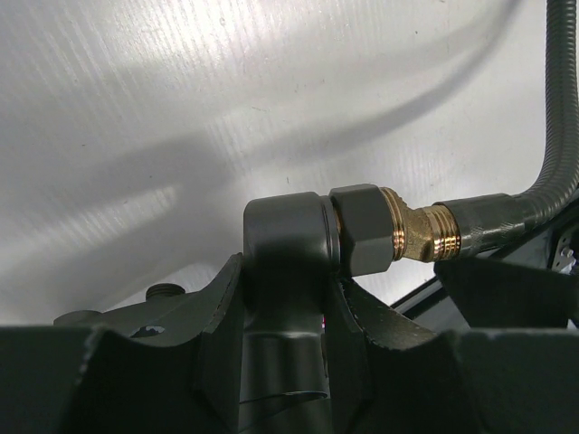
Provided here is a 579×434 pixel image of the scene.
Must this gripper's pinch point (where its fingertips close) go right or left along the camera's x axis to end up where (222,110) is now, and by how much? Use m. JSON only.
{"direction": "left", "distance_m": 0.031}

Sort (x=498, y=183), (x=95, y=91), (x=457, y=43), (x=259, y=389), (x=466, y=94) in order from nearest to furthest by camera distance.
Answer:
(x=259, y=389) < (x=95, y=91) < (x=457, y=43) < (x=466, y=94) < (x=498, y=183)

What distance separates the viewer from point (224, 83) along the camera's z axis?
0.549ft

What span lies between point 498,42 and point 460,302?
17.3cm

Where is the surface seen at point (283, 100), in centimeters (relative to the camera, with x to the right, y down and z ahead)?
(-0.3, -6.3, 18.4)

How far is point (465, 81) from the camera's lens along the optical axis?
23.2 centimetres

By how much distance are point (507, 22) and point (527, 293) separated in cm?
17.2

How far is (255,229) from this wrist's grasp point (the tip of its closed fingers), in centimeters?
4.2

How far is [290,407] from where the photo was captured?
0.117 metres

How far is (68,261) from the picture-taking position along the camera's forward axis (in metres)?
0.175

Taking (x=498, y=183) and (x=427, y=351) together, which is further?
(x=498, y=183)

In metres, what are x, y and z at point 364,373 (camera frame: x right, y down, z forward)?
(0.014, 0.028, 0.066)

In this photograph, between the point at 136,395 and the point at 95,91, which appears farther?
the point at 95,91

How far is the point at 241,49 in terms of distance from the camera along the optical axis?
16.3 cm

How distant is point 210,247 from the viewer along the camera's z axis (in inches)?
8.18

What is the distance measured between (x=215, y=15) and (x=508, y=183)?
279mm

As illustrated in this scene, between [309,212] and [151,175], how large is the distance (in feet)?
0.320

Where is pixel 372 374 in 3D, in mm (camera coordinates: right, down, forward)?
(14, 26, 61)

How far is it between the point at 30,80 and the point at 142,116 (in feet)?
0.136

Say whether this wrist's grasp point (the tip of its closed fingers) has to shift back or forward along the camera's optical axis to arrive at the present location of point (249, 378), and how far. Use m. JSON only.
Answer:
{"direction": "back", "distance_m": 0.027}

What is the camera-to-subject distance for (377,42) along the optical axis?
191 millimetres

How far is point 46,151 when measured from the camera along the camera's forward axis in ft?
0.488

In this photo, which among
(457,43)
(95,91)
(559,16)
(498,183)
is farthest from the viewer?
(498,183)

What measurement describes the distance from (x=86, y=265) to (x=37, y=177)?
0.050m

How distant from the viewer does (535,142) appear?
11.57 inches

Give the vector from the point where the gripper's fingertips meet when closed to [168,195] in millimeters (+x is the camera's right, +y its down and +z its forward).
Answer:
(-60, -31, 32)

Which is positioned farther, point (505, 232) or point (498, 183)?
point (498, 183)
